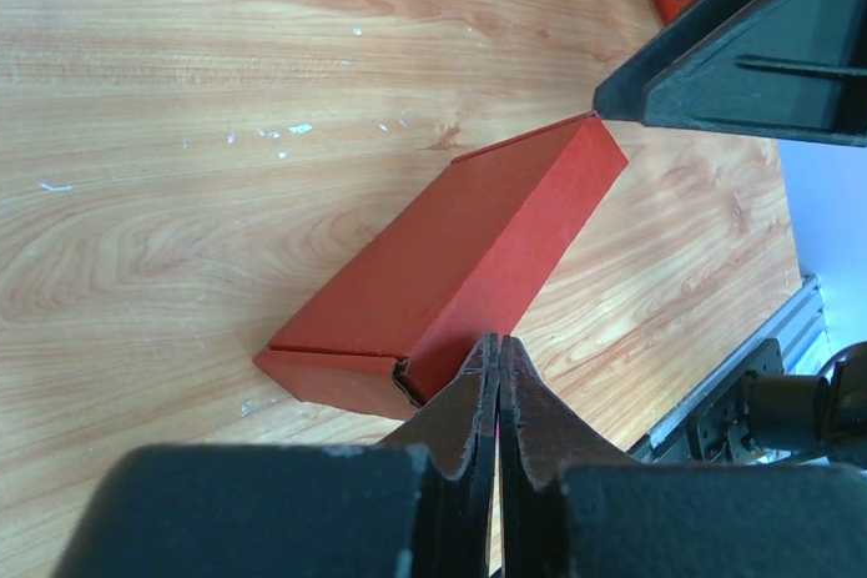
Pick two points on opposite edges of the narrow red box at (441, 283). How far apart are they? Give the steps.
True span: about 13.7 cm
Endpoints: (320, 402), (604, 126)
Span in the image = sqrt((604 - 320)^2 + (402 - 126)^2) = 396 px
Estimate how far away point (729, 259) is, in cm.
48.7
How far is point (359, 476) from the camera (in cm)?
3.2
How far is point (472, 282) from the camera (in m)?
0.149
